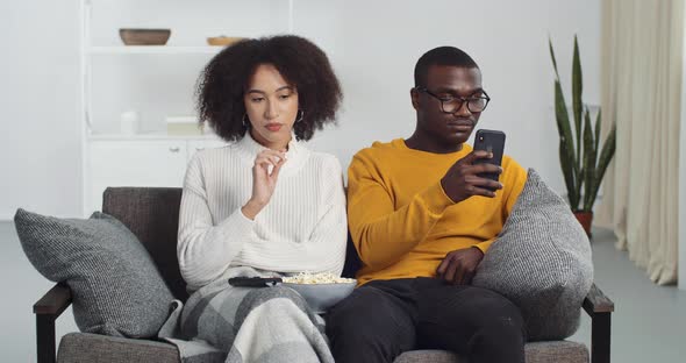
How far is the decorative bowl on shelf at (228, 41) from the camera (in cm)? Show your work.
Opposite edges: (206, 38), (245, 38)
Actual size ~ 22.5 cm
Size in the image = 245 - 206 = 39 px
Focal length ~ 1070 px
Distance = focal length * actual size / size in the image = 1070 * 22.5 / 39 = 617.3 cm
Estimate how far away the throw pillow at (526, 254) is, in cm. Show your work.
Opposite edges: (528, 169), (560, 340)
Actual size ~ 36.7 cm
Size in the image = sqrt((560 - 528)**2 + (340 - 169)**2) = 174 px
Distance = focal length * actual size / size in the image = 1070 * 36.7 / 174 = 225.7 cm
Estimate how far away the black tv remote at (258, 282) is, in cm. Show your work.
Opposite edges: (228, 282), (282, 282)
Actual size ~ 11.5 cm
Size in the image = 282 - 228 = 54 px
Distance = focal length * actual size / size in the image = 1070 * 11.5 / 54 = 227.9 cm
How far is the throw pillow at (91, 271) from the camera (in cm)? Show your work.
Opposite edges: (17, 210), (158, 333)
Actual size ~ 39.3 cm
Size in the image = sqrt((158 - 17)**2 + (333 - 210)**2) = 187 px
Distance = focal length * actual size / size in the image = 1070 * 39.3 / 187 = 224.9 cm
